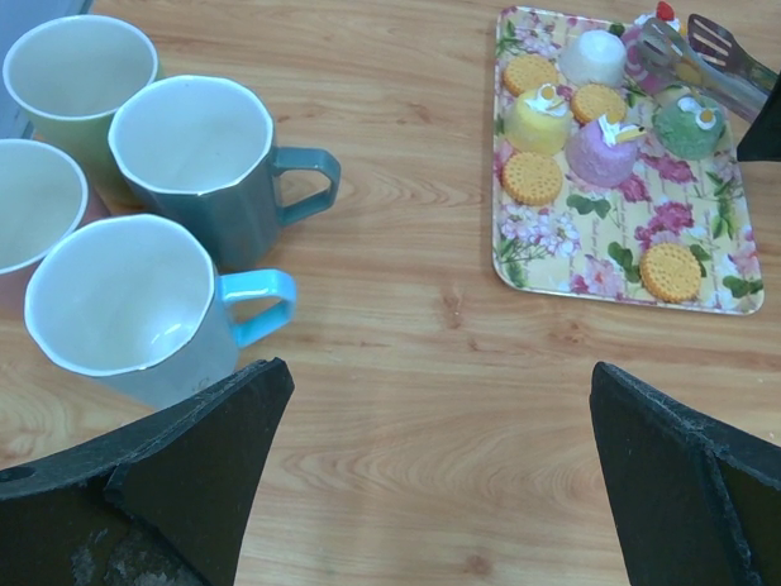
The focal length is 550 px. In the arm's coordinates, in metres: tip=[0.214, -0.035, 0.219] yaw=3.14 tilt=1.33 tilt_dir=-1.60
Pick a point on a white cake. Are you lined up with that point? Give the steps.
White cake: pixel (594, 57)
Going straight down, the gripper lands at: (394, 481)
Error right in the picture ≈ 0.157 m
Error up in the picture ≈ 0.354 m
Picture right, in the arm's axes = (cos(yaw), sin(yaw)) = (cos(3.14), sin(3.14)) = (-1.000, 0.002)
Picture up, in the arm's axes = (-sin(yaw), cos(yaw)) = (-0.002, -1.000)
Move = error right × picture right + error up × picture up = 0.157 × (-1.000, 0.002) + 0.354 × (-0.002, -1.000) = (-0.158, -0.354) m
Target = tip + move = (0.214, -0.035) + (-0.158, -0.354) = (0.056, -0.389) m
Length of the move = √((-0.158)² + (-0.354)²) = 0.388 m
Lined up (within 0.02 m)? 0.388 ≥ 0.02, so no
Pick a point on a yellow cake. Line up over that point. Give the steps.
Yellow cake: pixel (537, 125)
Going straight down, the gripper lands at: (394, 481)
Error right in the picture ≈ 0.101 m
Error up in the picture ≈ 0.271 m
Picture right, in the arm's axes = (cos(yaw), sin(yaw)) = (cos(3.14), sin(3.14)) = (-1.000, 0.002)
Picture up, in the arm's axes = (-sin(yaw), cos(yaw)) = (-0.002, -1.000)
Move = error right × picture right + error up × picture up = 0.101 × (-1.000, 0.002) + 0.271 × (-0.002, -1.000) = (-0.102, -0.271) m
Target = tip + move = (0.214, -0.035) + (-0.102, -0.271) = (0.112, -0.306) m
Length of the move = √((-0.102)² + (-0.271)²) = 0.290 m
Lined up already (within 0.02 m)? 0.290 ≥ 0.02, so no
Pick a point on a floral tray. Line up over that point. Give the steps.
Floral tray: pixel (571, 246)
Going straight down, the gripper lands at: (394, 481)
Error right in the picture ≈ 0.129 m
Error up in the picture ≈ 0.178 m
Picture right, in the arm's axes = (cos(yaw), sin(yaw)) = (cos(3.14), sin(3.14)) = (-1.000, 0.002)
Picture up, in the arm's axes = (-sin(yaw), cos(yaw)) = (-0.002, -1.000)
Move = error right × picture right + error up × picture up = 0.129 × (-1.000, 0.002) + 0.178 × (-0.002, -1.000) = (-0.129, -0.178) m
Target = tip + move = (0.214, -0.035) + (-0.129, -0.178) = (0.085, -0.213) m
Length of the move = √((-0.129)² + (-0.178)²) = 0.220 m
Lined up already (within 0.02 m)? 0.220 ≥ 0.02, so no
